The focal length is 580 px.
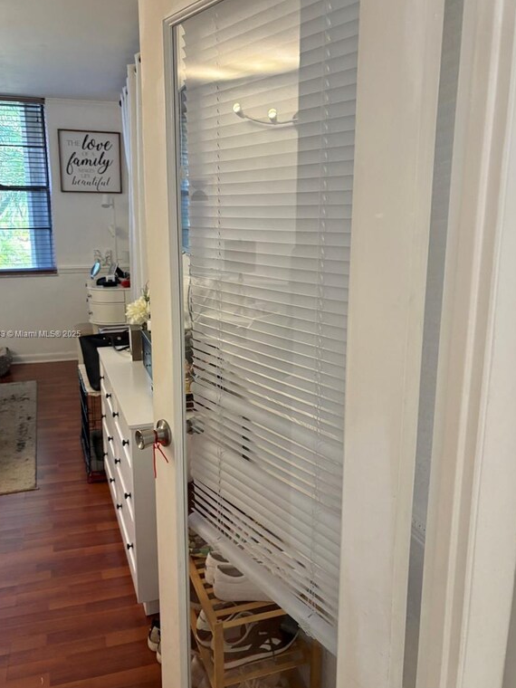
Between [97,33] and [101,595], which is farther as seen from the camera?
[97,33]

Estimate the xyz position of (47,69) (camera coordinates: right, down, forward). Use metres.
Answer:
(-1.55, -2.02, 4.19)

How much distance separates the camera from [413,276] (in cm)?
64

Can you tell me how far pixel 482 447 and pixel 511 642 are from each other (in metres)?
0.28

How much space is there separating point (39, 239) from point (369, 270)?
209 inches

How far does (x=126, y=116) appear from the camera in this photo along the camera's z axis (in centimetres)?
421

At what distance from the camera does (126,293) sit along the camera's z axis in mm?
4656

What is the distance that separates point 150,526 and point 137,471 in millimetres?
219

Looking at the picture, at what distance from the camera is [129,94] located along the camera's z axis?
3.75m

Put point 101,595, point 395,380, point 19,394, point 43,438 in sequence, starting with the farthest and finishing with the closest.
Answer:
point 19,394
point 43,438
point 101,595
point 395,380

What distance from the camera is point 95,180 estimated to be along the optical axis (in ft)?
17.6

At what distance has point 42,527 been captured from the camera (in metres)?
2.70

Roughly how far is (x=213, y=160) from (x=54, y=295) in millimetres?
4773

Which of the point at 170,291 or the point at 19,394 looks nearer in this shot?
the point at 170,291

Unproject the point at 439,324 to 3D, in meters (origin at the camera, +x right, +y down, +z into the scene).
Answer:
(0.21, -0.02, 0.67)

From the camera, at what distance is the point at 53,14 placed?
3130 millimetres

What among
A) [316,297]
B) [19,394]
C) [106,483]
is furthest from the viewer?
[19,394]

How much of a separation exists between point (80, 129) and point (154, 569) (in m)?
4.41

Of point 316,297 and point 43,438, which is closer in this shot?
point 316,297

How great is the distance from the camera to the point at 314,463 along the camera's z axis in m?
0.91

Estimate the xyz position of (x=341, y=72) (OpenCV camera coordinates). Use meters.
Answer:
(0.11, -0.36, 0.76)

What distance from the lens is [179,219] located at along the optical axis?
3.75 feet

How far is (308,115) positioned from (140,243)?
3019 mm
